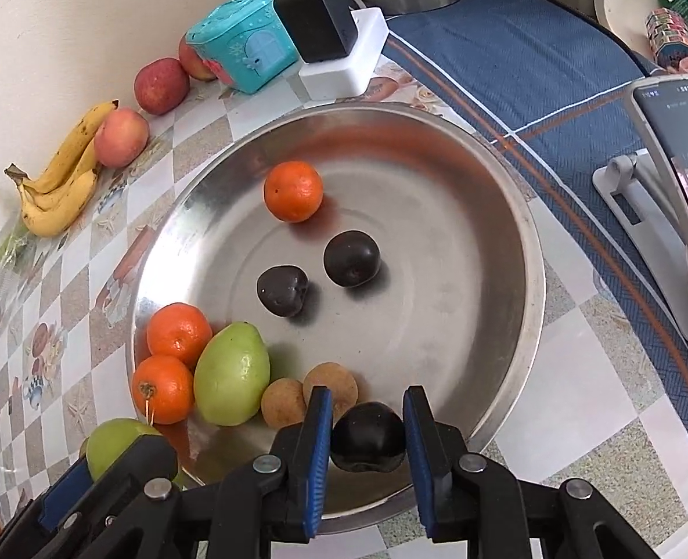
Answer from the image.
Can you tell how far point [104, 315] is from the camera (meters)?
around 0.26 m
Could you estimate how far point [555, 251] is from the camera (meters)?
around 0.16 m
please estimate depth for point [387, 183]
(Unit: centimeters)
around 20 cm
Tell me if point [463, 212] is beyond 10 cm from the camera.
yes
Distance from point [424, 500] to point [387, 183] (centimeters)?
around 17 cm
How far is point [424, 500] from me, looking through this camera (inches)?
around 3 in
